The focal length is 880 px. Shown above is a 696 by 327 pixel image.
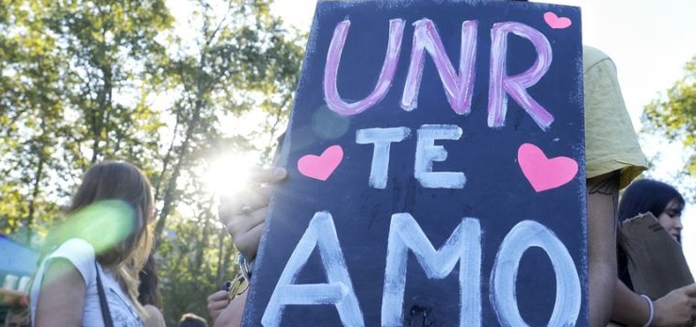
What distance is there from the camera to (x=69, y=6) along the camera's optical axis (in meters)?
24.0

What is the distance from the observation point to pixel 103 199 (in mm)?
3675

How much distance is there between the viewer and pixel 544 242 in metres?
1.46

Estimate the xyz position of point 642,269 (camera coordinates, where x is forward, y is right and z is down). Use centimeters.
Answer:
(383, 131, 47)

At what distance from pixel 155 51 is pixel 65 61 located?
7.81 feet

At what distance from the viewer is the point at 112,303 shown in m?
3.47

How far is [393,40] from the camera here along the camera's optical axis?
1.73 meters

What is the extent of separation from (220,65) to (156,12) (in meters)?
2.28

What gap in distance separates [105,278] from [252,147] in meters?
21.7

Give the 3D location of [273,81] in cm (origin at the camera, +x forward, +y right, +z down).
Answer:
(2510, -211, -235)

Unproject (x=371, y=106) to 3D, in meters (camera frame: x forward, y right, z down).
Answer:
(1.65, 0.05, -0.11)

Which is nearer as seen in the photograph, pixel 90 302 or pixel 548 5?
pixel 548 5

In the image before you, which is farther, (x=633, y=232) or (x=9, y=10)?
(x=9, y=10)

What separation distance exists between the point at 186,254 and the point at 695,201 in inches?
609

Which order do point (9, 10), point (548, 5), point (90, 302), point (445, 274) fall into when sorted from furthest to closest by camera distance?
point (9, 10), point (90, 302), point (548, 5), point (445, 274)

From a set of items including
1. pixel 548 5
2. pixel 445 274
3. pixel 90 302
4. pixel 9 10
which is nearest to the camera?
pixel 445 274

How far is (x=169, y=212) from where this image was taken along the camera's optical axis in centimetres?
2506

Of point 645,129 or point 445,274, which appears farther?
point 645,129

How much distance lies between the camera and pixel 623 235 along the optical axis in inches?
150

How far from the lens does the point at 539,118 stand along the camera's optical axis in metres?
1.58

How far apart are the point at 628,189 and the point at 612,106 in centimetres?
285

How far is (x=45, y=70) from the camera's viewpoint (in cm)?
2431

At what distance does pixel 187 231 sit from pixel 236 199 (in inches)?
1030
